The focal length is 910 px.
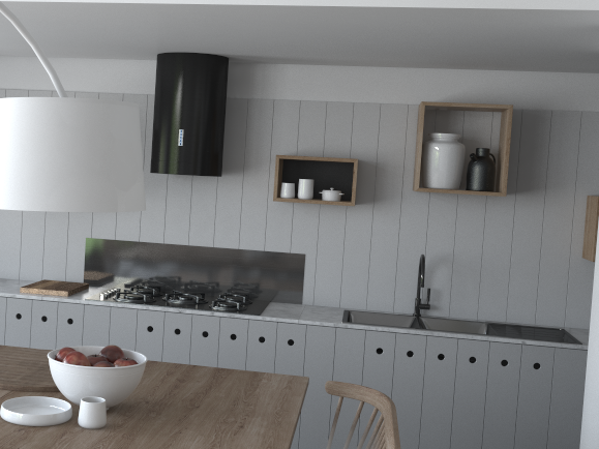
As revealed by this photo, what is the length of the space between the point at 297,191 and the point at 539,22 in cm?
204

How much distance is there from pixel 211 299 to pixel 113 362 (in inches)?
96.6

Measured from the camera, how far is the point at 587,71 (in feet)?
17.1

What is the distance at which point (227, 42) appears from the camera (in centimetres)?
456

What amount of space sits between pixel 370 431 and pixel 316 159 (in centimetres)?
149

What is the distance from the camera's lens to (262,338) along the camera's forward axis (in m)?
5.45

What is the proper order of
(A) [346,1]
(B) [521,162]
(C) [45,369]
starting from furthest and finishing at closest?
1. (B) [521,162]
2. (A) [346,1]
3. (C) [45,369]

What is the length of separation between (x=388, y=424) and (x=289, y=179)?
2.76 meters

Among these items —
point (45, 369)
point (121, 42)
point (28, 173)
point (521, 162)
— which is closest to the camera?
point (28, 173)

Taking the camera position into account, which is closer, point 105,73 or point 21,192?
point 21,192

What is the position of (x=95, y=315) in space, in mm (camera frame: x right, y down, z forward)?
(-1119, 502, 4956)

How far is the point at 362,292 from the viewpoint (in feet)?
17.8

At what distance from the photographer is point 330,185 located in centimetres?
539

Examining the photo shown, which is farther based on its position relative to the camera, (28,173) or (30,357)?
(30,357)

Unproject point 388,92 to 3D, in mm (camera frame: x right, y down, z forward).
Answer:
(496, -755, 5354)

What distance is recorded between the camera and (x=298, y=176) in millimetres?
5403

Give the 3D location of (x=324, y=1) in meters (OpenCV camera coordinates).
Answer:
(0.09, -0.83, 3.46)

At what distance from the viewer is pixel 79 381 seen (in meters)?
2.68

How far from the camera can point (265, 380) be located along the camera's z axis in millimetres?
3420

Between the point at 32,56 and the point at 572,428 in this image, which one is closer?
the point at 572,428

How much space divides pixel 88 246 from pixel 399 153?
1.94 m

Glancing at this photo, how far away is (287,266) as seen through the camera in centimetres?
543

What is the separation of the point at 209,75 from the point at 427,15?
68.9 inches
